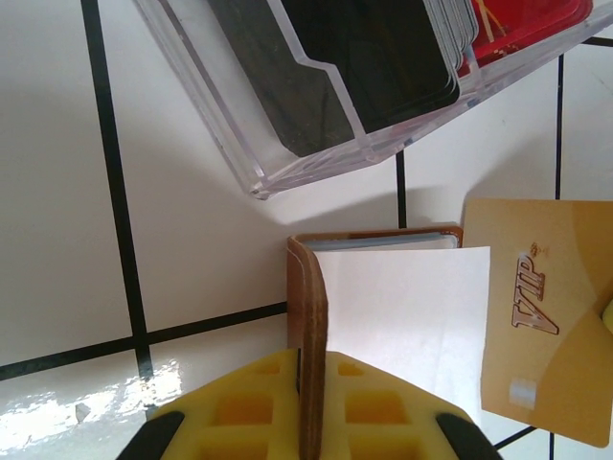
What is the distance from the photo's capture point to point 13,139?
0.312ft

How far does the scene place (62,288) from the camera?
10.3cm

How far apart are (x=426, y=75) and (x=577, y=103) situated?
0.159 m

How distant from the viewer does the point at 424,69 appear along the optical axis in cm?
8.0

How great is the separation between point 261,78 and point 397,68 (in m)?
0.040

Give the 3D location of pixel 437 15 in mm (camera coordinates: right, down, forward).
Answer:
(27, -44, 77)

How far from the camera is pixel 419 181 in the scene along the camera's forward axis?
0.152 metres

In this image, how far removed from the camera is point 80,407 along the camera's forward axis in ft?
0.356

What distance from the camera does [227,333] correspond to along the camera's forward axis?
0.125m

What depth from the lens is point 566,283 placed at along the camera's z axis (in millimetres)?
139

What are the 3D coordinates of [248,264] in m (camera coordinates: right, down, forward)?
(-0.019, 0.010, 0.125)

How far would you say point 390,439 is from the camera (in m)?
0.057

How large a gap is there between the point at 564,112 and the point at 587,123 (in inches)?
0.80

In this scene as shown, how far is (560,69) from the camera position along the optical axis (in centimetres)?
18.2

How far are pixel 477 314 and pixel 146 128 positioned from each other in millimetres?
123

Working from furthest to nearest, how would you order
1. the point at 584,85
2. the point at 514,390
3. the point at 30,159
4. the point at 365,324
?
1. the point at 584,85
2. the point at 514,390
3. the point at 365,324
4. the point at 30,159

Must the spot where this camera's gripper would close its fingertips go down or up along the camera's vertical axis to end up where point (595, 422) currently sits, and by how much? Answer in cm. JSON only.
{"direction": "down", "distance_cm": 3.2}

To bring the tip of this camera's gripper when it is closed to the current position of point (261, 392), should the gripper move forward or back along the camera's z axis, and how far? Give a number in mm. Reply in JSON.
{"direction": "back", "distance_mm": 23}

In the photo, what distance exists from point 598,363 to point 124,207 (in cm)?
16.5

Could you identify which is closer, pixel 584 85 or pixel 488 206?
pixel 488 206

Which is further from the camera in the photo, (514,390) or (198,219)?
(514,390)

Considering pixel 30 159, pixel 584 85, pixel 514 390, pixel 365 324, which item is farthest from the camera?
pixel 584 85

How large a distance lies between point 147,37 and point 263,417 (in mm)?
102

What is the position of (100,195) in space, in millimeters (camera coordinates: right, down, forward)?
(-57, -10, 105)

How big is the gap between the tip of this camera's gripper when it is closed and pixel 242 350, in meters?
0.041

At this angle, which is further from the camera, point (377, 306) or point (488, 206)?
point (488, 206)

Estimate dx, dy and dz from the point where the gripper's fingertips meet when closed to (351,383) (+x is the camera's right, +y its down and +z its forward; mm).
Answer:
(8, -5, -20)
